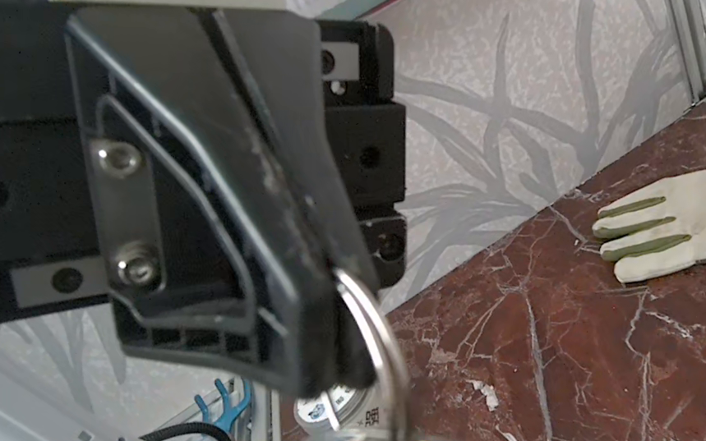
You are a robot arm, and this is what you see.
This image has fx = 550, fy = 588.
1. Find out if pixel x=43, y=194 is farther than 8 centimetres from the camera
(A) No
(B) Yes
B
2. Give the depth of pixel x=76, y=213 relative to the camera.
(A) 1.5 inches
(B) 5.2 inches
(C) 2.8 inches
B
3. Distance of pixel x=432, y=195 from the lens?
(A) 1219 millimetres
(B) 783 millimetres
B
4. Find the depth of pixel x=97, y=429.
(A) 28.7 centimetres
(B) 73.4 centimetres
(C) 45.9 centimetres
C
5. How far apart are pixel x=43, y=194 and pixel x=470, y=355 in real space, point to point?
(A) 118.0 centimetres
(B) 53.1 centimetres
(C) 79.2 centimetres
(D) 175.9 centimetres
B
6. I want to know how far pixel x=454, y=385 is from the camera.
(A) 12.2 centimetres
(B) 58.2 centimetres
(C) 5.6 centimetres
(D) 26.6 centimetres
B
